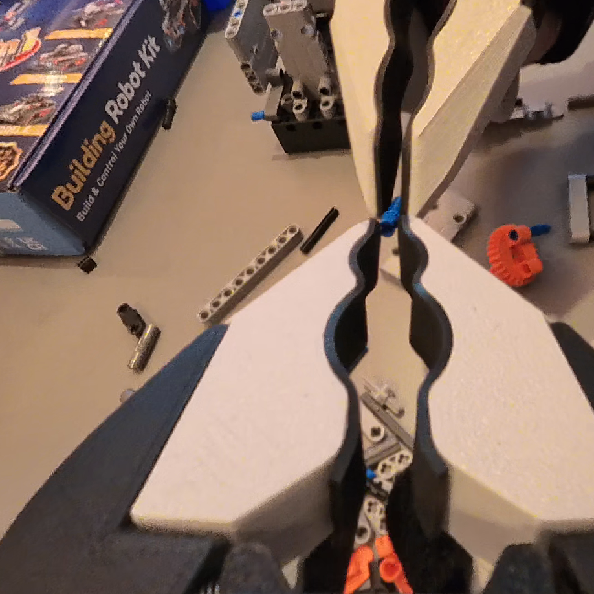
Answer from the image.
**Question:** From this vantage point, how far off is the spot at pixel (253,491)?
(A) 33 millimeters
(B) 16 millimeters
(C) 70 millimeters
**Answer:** C

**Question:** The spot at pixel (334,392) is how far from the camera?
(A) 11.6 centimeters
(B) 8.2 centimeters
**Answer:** B

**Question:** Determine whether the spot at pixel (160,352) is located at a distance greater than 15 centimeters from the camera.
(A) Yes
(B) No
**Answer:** A

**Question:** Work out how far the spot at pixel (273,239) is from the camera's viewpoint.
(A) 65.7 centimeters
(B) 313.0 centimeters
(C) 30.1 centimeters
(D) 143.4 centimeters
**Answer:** C

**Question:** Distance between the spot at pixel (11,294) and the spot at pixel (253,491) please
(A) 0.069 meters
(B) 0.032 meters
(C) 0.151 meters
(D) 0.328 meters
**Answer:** D

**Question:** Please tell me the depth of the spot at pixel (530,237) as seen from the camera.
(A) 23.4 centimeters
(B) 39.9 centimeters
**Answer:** A

